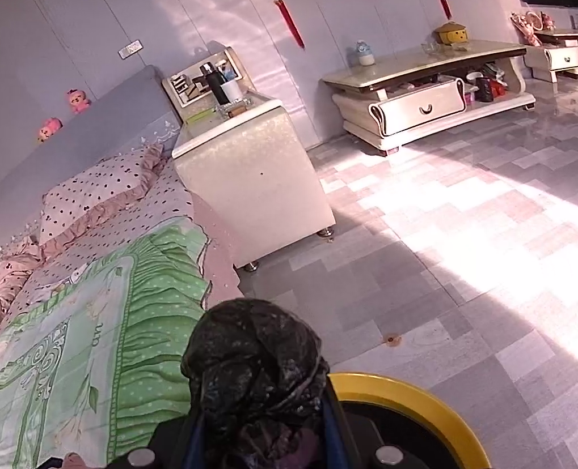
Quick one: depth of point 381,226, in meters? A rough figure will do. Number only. 1.41
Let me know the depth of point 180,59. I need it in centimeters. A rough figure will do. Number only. 204
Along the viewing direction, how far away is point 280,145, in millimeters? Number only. 1265
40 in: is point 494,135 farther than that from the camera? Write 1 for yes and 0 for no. 1
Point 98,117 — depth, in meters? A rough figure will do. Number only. 1.88
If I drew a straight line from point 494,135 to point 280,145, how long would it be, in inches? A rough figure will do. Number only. 53
